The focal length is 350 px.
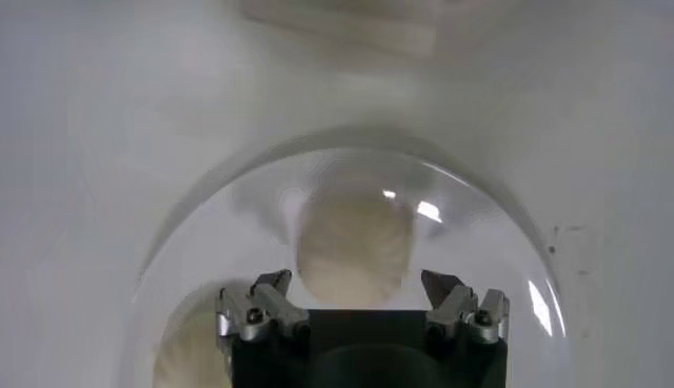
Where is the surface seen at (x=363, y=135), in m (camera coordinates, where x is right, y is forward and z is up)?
(0.017, 0.264, 0.046)

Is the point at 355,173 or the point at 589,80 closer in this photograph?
the point at 355,173

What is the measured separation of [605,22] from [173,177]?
1.194 feet

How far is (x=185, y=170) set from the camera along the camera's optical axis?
257mm

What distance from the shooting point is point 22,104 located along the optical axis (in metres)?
0.25

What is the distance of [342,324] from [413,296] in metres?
0.12

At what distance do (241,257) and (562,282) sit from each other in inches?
9.75

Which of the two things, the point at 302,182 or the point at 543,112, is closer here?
the point at 302,182

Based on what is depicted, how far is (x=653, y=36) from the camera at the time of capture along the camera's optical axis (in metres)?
0.28

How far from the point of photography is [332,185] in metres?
0.25

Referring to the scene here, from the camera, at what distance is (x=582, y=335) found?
26.8 cm

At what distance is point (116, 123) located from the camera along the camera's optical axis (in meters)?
0.26

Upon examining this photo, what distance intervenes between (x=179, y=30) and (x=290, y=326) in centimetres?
23.6

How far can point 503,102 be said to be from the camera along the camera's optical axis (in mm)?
271

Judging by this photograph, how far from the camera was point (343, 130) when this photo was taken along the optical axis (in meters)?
0.26

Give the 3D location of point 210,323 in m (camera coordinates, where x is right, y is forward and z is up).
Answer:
(-0.092, 0.240, -0.089)

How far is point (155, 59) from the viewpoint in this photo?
25.8 cm

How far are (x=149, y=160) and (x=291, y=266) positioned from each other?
132 millimetres

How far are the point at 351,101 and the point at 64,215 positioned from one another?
22.8 centimetres

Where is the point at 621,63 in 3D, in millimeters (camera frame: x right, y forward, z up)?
(229, 278, 107)
